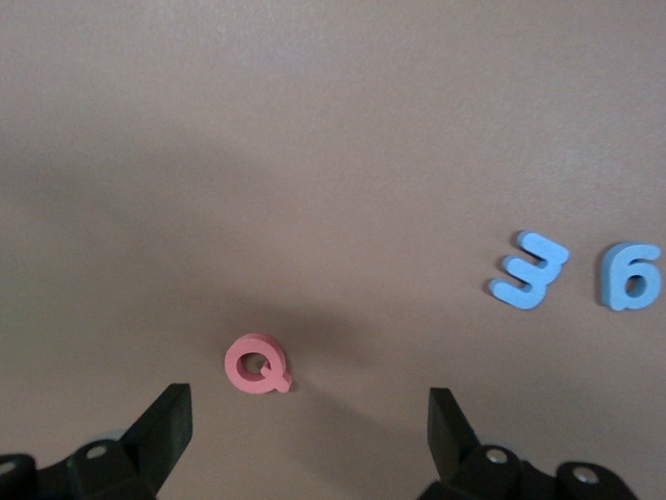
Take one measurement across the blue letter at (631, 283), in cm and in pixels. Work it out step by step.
True span: about 3.3 cm
Edges: (631, 242), (631, 308)
Apparent span = 308 - 242 = 66 px
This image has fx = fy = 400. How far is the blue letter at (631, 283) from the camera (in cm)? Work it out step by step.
Distance = focal length * true span / apparent span = 400 * 3.3 / 66 = 20.0 cm
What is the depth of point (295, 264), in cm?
21.3
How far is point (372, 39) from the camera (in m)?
0.19
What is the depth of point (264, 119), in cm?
19.9
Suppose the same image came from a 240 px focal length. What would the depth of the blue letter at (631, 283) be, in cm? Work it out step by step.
Distance = focal length * true span / apparent span = 240 * 3.3 / 66 = 12.0 cm
